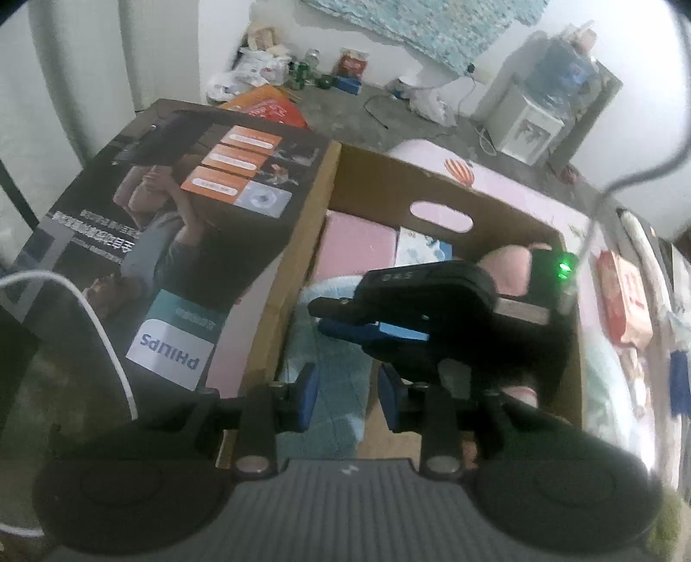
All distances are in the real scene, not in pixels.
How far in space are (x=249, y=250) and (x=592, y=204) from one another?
211.5cm

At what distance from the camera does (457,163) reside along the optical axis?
522mm

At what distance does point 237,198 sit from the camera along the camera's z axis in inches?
17.22

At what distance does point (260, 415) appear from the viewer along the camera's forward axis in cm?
8.1

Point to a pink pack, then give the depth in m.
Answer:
(359,247), 0.354 m

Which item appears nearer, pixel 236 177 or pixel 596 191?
pixel 236 177

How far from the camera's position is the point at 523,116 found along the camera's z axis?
126.3 centimetres

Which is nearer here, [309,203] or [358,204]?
[309,203]

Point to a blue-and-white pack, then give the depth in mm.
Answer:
(421, 251), 371 mm

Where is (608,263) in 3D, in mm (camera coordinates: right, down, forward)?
(493, -68, 477)

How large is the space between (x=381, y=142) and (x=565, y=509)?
139.7cm

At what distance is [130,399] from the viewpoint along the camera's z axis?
284 millimetres

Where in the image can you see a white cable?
[105,338]

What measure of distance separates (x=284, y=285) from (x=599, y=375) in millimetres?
318

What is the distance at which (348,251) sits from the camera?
34.8 cm

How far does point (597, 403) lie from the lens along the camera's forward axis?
248 mm

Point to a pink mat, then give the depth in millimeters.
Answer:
(518, 186), 551 millimeters

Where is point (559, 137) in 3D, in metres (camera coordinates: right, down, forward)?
(1.177, -0.911, 1.388)

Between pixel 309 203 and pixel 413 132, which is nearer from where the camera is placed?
pixel 309 203

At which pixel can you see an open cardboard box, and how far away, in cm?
[432, 177], 30.8 cm

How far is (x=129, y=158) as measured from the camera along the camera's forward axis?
42.7 centimetres

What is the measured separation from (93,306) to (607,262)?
0.839 meters

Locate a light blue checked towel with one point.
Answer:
(328, 359)
